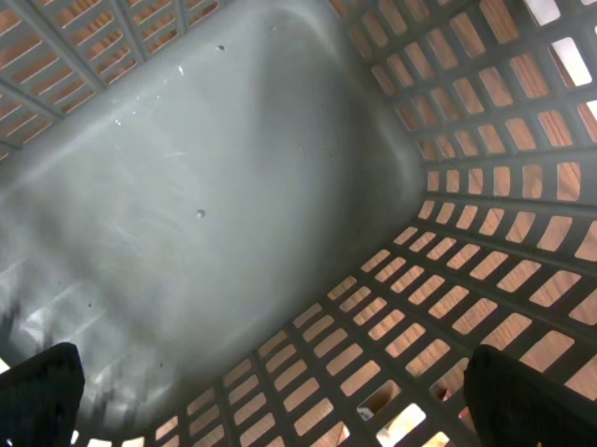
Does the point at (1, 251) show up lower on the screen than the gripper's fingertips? no
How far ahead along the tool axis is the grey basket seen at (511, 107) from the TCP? 6.1 inches
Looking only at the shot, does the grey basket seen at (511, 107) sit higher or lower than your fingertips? higher
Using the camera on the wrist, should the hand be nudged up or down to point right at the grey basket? up
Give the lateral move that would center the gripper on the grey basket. right: 5.2 inches
